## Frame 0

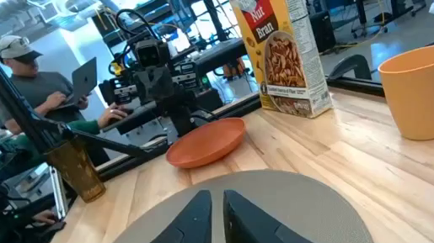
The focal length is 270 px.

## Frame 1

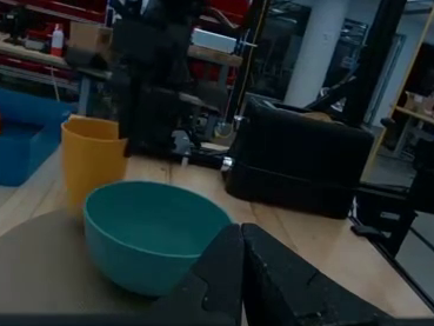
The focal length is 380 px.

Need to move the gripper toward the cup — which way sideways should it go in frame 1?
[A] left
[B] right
[A]
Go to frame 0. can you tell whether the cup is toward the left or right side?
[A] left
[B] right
[B]
